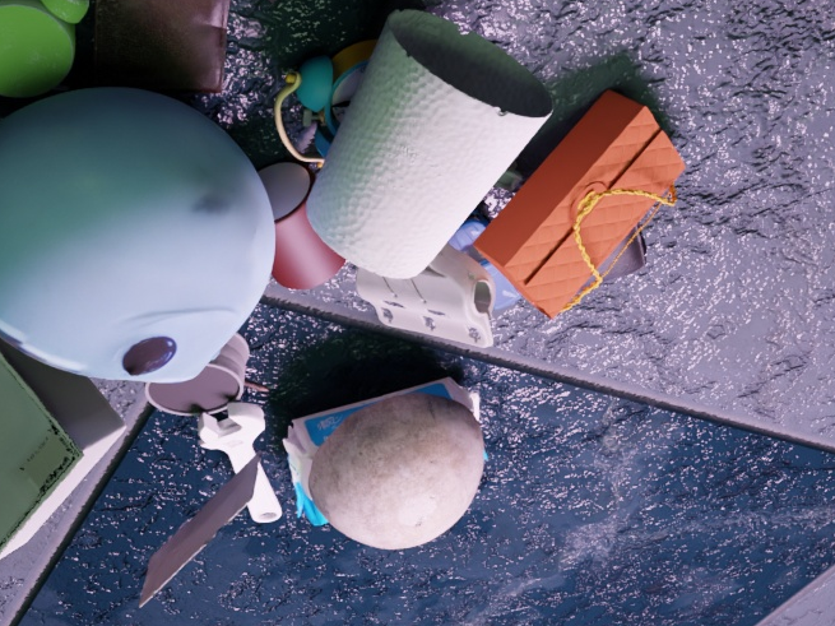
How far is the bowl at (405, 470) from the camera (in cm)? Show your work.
Edges: (308, 471), (482, 470)
True span across the view ~ 16.7 cm
Span in the image = sqrt((482 - 308)**2 + (471 - 470)**2) = 174 px
Focal length ~ 1170 px
Distance from the camera = focal length * true span / span in the image = 1170 * 16.7 / 174 = 112.3 cm
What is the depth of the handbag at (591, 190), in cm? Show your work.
Edges: (658, 123), (513, 286)
True span across the view ~ 18.2 cm
Span in the image = sqrt((658 - 513)**2 + (286 - 123)**2) = 218 px
Distance from the camera = focal length * true span / span in the image = 1170 * 18.2 / 218 = 97.7 cm
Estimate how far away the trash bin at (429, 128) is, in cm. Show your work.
Edges: (482, 37), (365, 270)
True span across the view ~ 19.2 cm
Span in the image = sqrt((482 - 365)**2 + (270 - 37)**2) = 261 px
Distance from the camera = focal length * true span / span in the image = 1170 * 19.2 / 261 = 86.1 cm
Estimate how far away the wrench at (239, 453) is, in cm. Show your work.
Edges: (237, 401), (259, 523)
True span across the view ~ 12.6 cm
Span in the image = sqrt((259 - 237)**2 + (523 - 401)**2) = 124 px
Distance from the camera = focal length * true span / span in the image = 1170 * 12.6 / 124 = 118.9 cm
